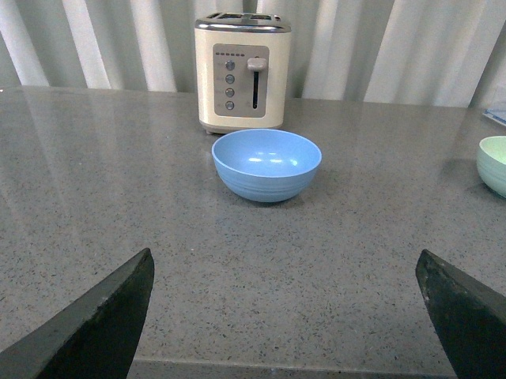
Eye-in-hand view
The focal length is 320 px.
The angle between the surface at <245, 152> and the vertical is 20 deg.
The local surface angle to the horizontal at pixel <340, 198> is 0 deg.
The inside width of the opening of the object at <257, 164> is 129 mm.
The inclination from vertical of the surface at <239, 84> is 3 deg.
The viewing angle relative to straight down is 59 deg.
